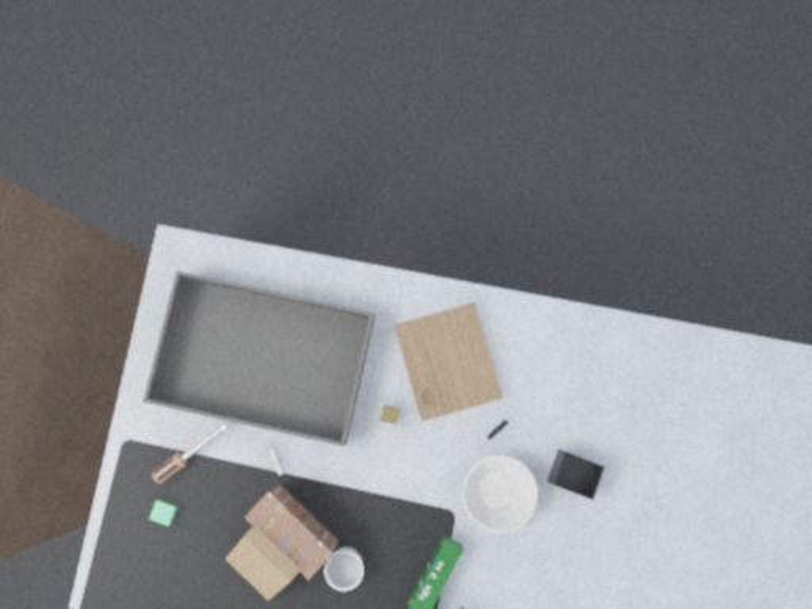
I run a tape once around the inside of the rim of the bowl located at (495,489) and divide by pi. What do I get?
Roughly 4.2 inches.
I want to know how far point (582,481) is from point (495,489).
Roughly 5.4 inches.
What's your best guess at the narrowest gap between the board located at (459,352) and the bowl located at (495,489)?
Roughly 3.3 inches.
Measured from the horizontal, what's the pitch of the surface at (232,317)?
Roughly 0 deg.
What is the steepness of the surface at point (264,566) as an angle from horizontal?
Roughly 52 deg.
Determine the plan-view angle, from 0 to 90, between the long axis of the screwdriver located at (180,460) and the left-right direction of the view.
Roughly 37 deg.
